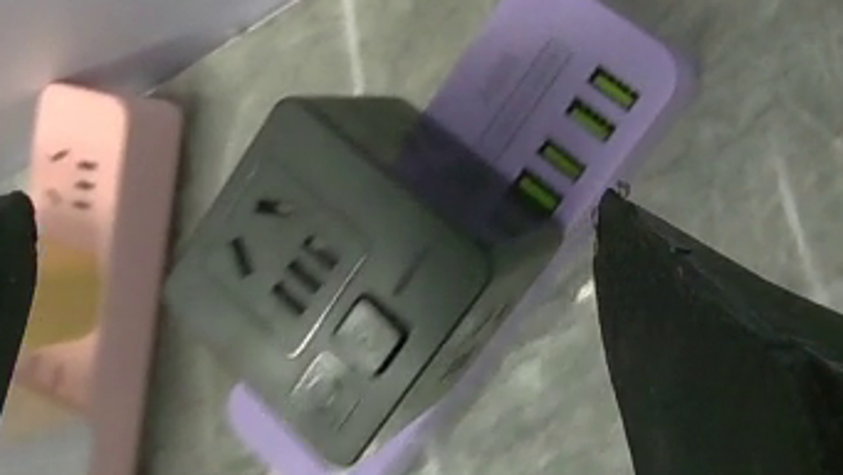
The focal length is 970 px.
When swapping the purple power strip and the black cube plug, which object travels toward the right of the frame: the black cube plug or the purple power strip?

the black cube plug

Which way should a virtual pan shift the view, right or left, so that the purple power strip drifts toward the edge?

left

If a printer prints this photo starting from its top edge, which of the black cube plug or the purple power strip gets printed first?

the purple power strip

